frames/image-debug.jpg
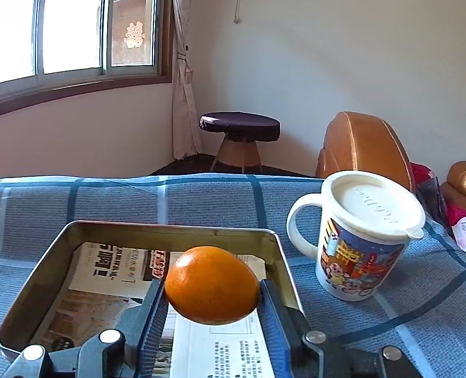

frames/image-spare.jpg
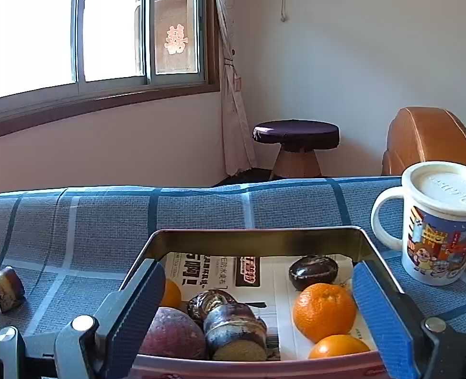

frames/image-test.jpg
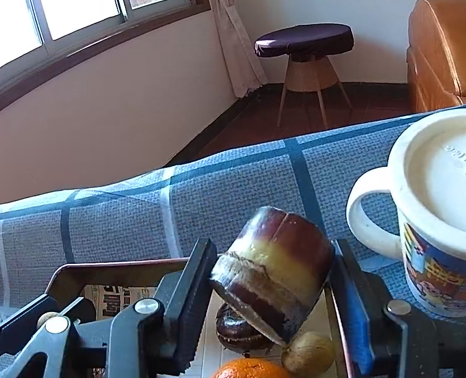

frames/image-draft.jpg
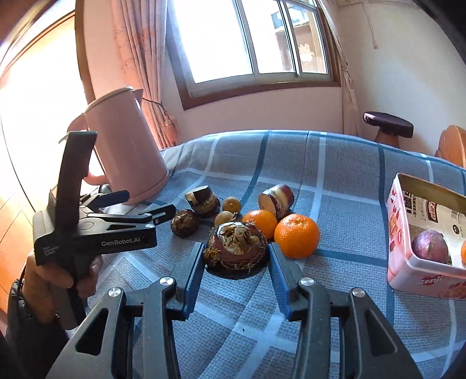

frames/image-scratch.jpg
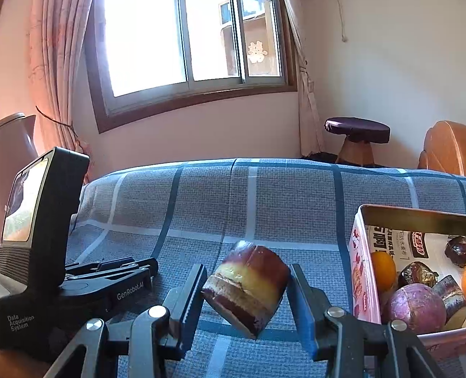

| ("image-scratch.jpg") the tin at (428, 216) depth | 17 cm |
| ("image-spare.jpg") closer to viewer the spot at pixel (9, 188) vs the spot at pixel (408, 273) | The spot at pixel (408, 273) |
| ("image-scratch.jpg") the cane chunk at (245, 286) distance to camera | 9 cm |
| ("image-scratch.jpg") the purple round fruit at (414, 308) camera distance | 9 cm |
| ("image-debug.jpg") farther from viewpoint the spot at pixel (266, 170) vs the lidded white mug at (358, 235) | The spot at pixel (266, 170) |
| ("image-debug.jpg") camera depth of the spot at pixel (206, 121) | 188 cm |
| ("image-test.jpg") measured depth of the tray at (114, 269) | 21 cm |
